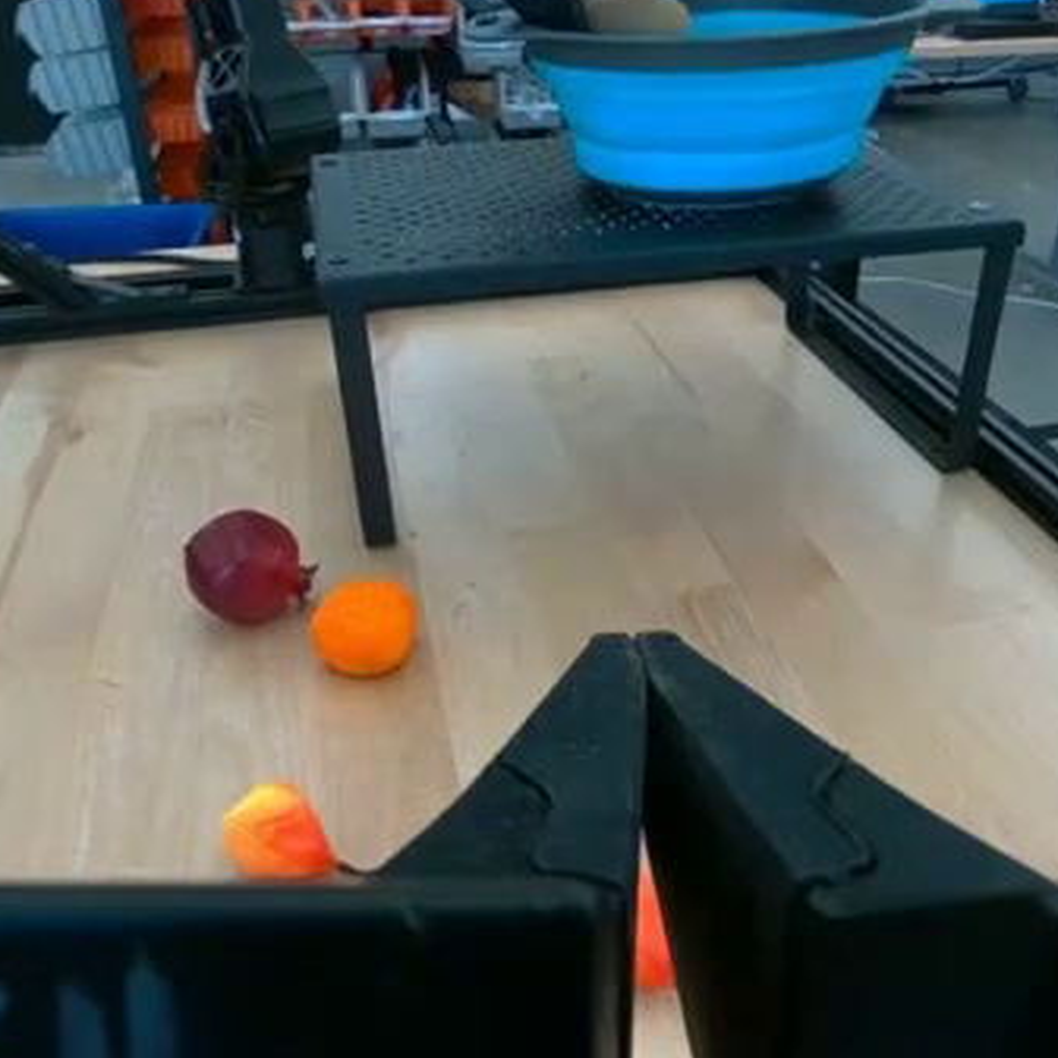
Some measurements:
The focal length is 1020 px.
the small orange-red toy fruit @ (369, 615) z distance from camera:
40.5 cm
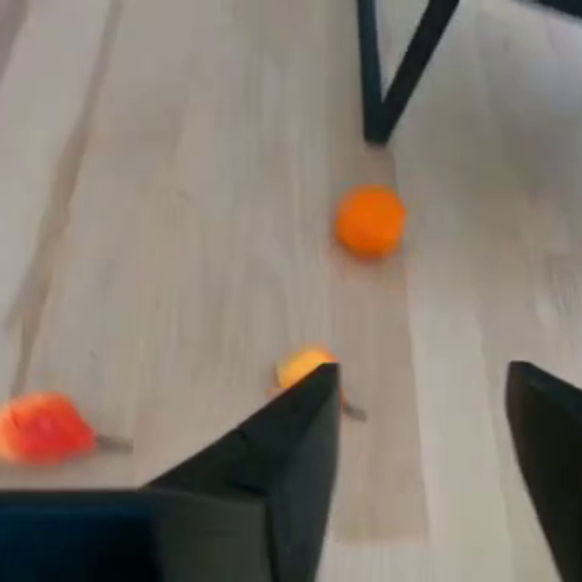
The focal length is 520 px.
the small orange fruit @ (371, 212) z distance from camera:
29.9 cm
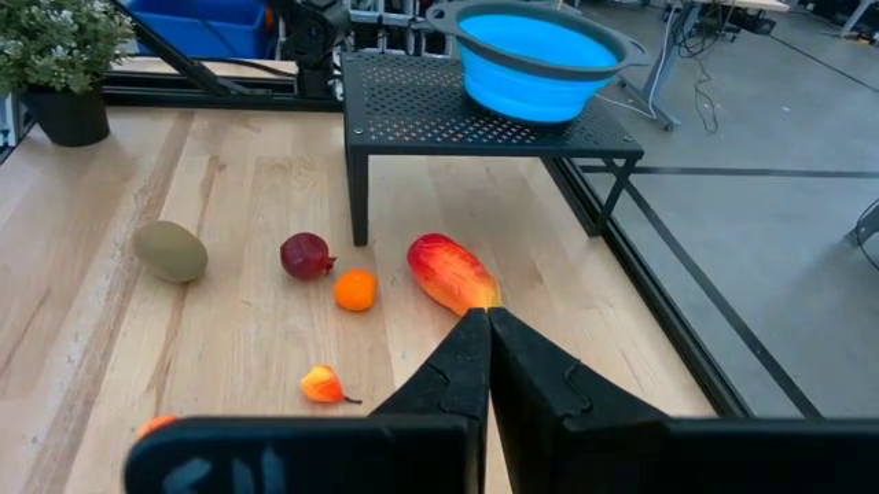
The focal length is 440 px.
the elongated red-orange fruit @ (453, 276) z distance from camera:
43.4 cm
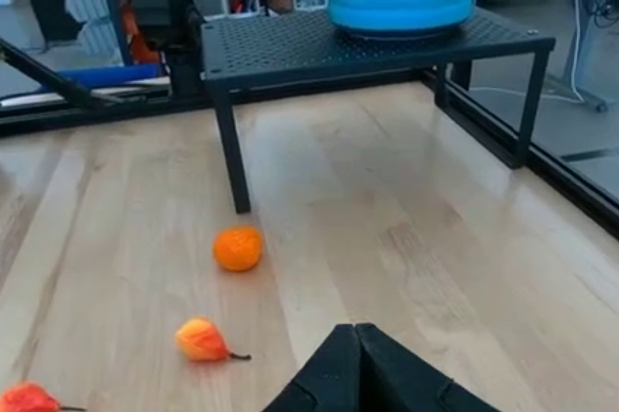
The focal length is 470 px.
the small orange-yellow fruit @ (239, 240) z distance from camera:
39.6 cm
